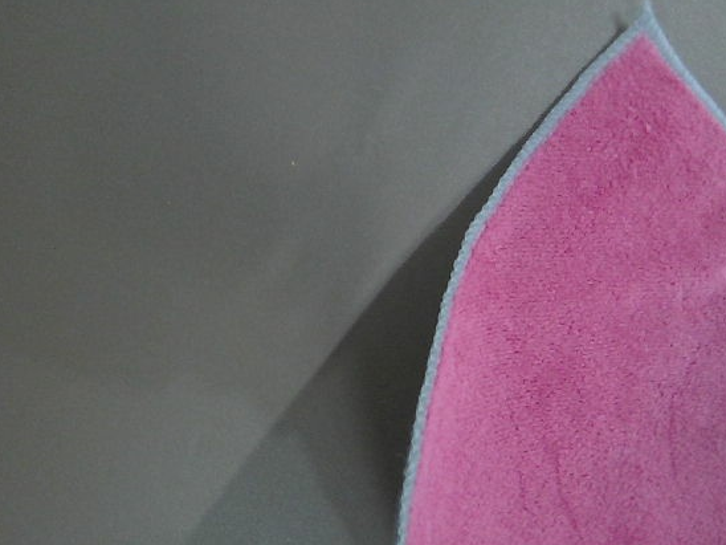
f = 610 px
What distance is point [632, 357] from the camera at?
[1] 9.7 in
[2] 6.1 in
[1] 9.7 in
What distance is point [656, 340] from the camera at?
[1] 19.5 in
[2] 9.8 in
[2] 9.8 in
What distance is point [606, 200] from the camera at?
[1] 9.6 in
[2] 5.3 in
[1] 9.6 in
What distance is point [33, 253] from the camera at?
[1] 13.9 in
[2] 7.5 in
[2] 7.5 in
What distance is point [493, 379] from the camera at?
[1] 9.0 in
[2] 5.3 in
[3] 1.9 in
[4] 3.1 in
[1] 9.0 in
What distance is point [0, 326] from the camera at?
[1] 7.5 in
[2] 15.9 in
[1] 7.5 in
